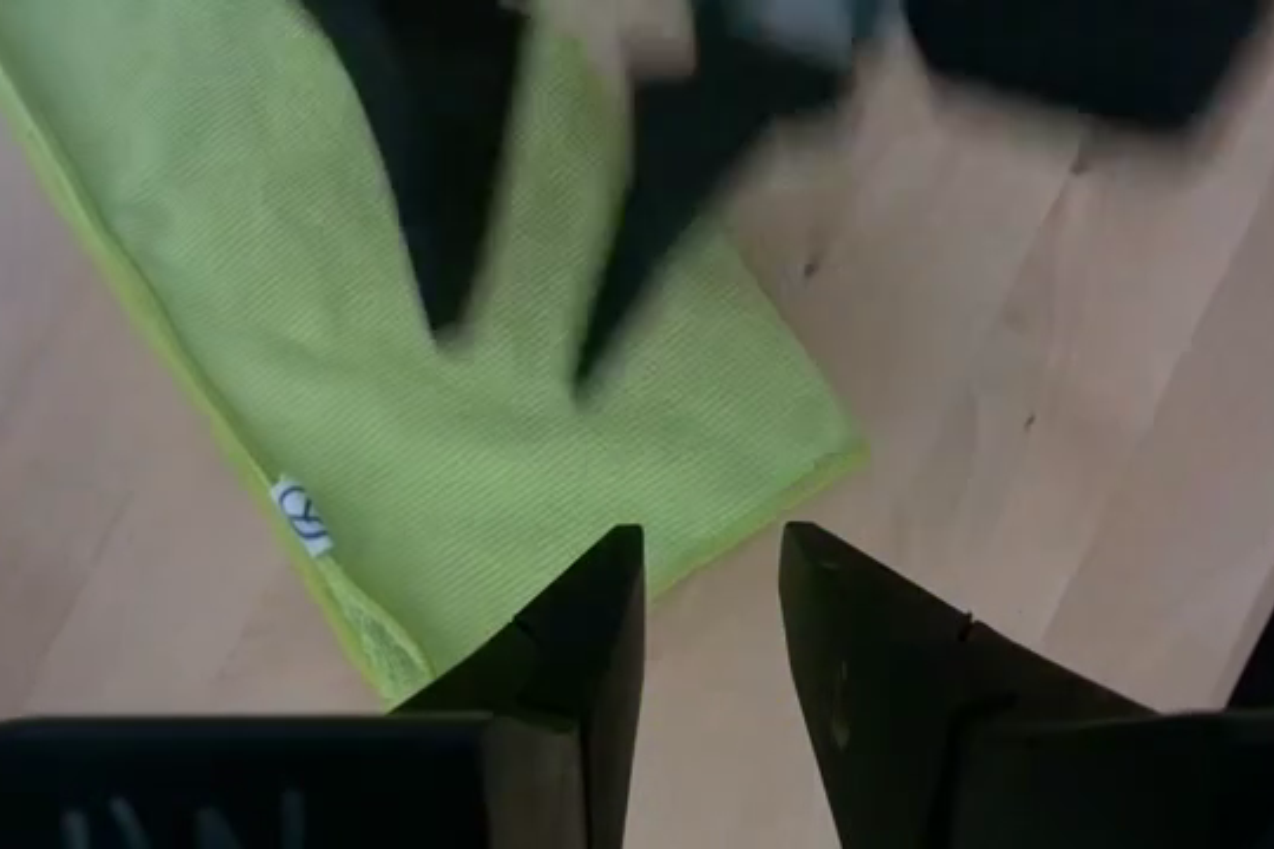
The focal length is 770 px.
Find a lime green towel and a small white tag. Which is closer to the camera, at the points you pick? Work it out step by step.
Lime green towel: at (178, 102), depth: about 21.9 cm
Small white tag: at (291, 498), depth: about 19.9 cm
Depths: 19.9 < 21.9
Answer: small white tag
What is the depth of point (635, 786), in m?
0.195
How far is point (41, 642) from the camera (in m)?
0.209
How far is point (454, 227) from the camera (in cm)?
15.6
